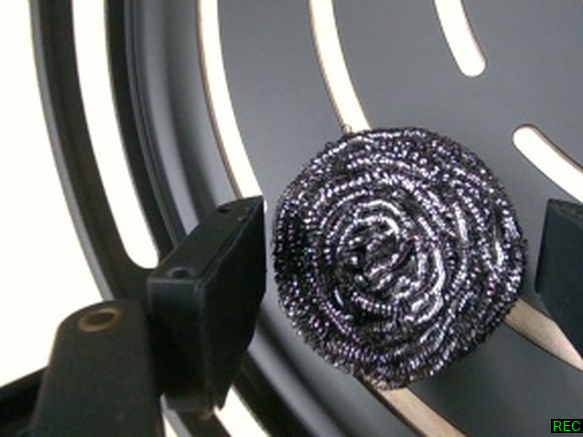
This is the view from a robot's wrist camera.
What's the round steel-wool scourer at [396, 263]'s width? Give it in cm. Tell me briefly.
About 4.7 cm across.
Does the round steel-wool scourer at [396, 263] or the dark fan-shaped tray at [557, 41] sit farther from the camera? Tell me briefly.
The dark fan-shaped tray lies farther out.
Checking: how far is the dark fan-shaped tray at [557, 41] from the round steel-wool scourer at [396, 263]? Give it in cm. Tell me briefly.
approx 9.6 cm
